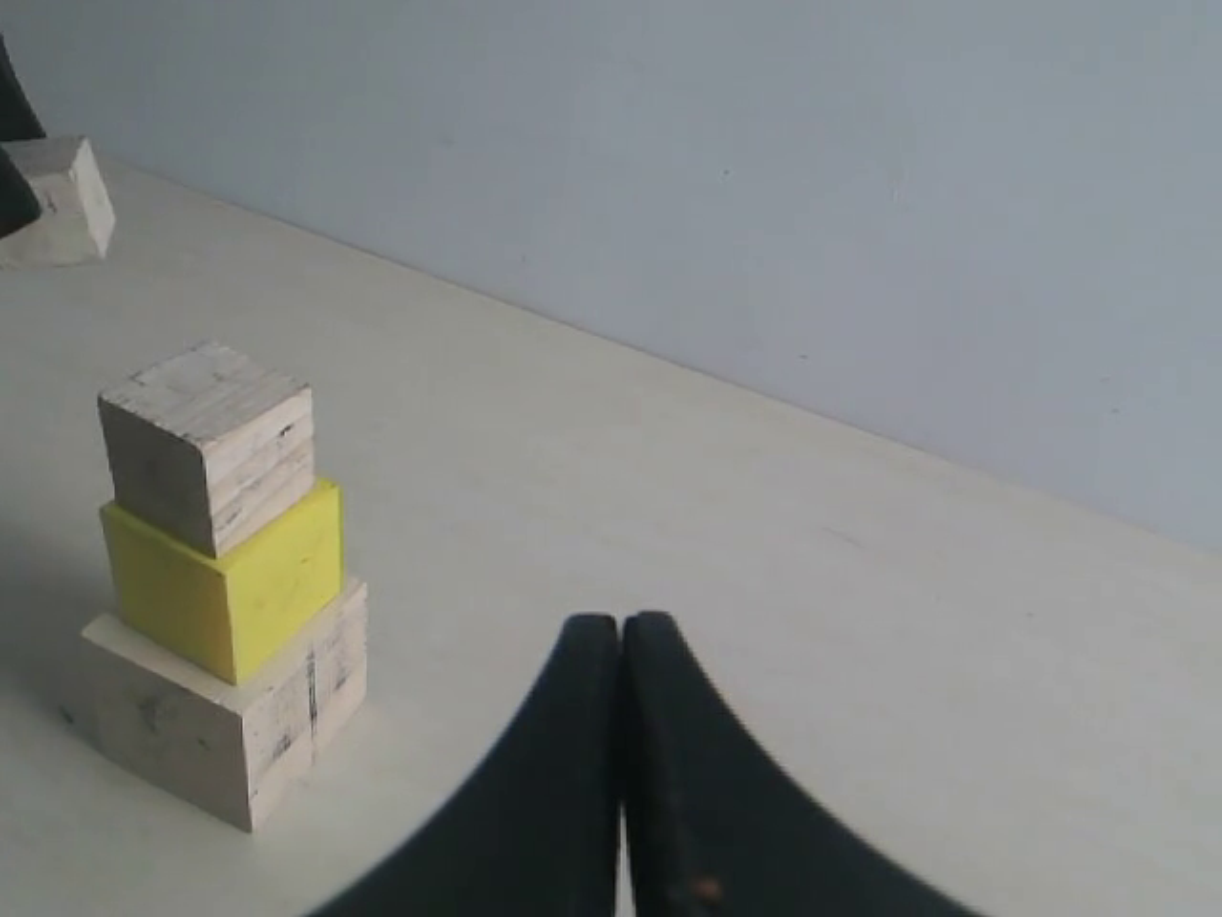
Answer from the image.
Question: If the small wood cube at pixel x=210, y=430 were slid straight up to the top edge of the photo, would it still be in the right half?
Answer: No.

Question: With the least rotation, the arm should get the yellow cube at pixel x=226, y=610 off the edge of the image. Should the camera yaw right or left?
Answer: Right.

